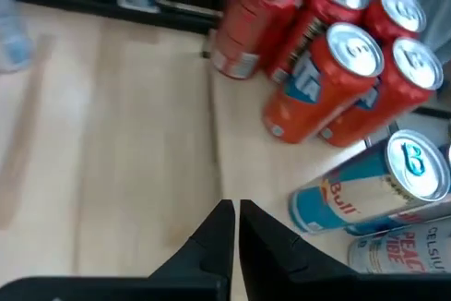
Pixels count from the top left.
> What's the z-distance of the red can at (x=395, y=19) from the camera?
28.2 cm
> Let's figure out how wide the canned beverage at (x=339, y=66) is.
6.1 cm
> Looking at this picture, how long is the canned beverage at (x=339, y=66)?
12.6 cm
